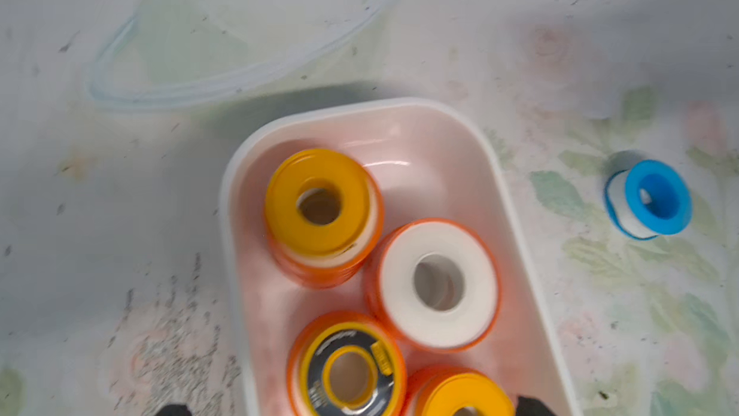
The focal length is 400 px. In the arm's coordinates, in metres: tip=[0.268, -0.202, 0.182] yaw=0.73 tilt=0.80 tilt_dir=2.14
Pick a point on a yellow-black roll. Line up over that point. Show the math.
Yellow-black roll: pixel (348, 375)
Going straight down, the gripper lands at: (310, 354)
Error right in the image: about 0.023 m
Error up in the image: about -0.012 m
Image right, in the arm's axes = (cos(yaw), sin(yaw)) = (cos(0.73), sin(0.73)) = (0.745, 0.667)
Image up, in the arm's axes = (-sin(yaw), cos(yaw)) = (-0.667, 0.745)
Move = error right * image right + error up * image up = 0.023 * (0.745, 0.667) + (-0.012) * (-0.667, 0.745) = (0.025, 0.006) m
New position = tip + move = (0.268, -0.202) + (0.025, 0.006) = (0.293, -0.196) m
Length of the move = sqrt(0.025^2 + 0.006^2) = 0.026 m
Lined up already (within 0.02 m)? 0.026 >= 0.02, so no
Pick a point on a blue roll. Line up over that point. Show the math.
Blue roll: pixel (656, 199)
Going straight down, the gripper lands at: (310, 354)
Error right in the image: about 0.267 m
Error up in the image: about 0.099 m
Image right, in the arm's axes = (cos(yaw), sin(yaw)) = (cos(0.73), sin(0.73)) = (0.745, 0.667)
Image up, in the arm's axes = (-sin(yaw), cos(yaw)) = (-0.667, 0.745)
Move = error right * image right + error up * image up = 0.267 * (0.745, 0.667) + 0.099 * (-0.667, 0.745) = (0.133, 0.252) m
New position = tip + move = (0.268, -0.202) + (0.133, 0.252) = (0.401, 0.050) m
Length of the move = sqrt(0.133^2 + 0.252^2) = 0.285 m
Lined up already (within 0.02 m)? 0.285 >= 0.02, so no
